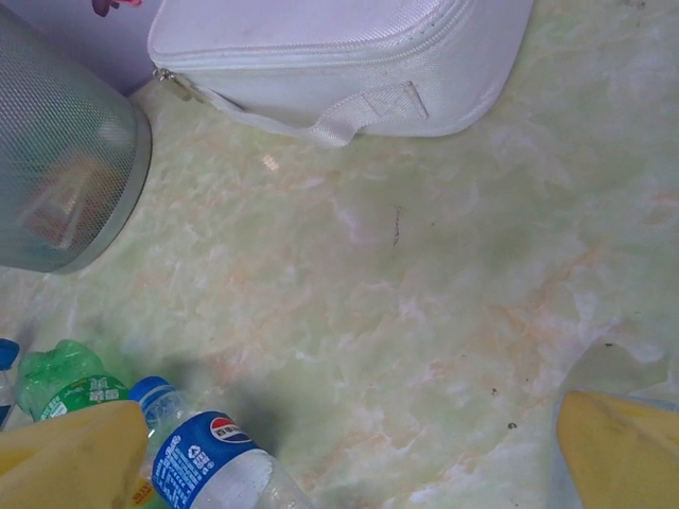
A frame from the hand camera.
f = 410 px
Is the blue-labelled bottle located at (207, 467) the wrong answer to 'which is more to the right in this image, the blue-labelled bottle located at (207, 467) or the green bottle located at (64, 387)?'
no

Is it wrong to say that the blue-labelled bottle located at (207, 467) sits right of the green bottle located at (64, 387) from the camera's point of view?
no

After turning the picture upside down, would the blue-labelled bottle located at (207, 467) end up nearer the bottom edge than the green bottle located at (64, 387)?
no

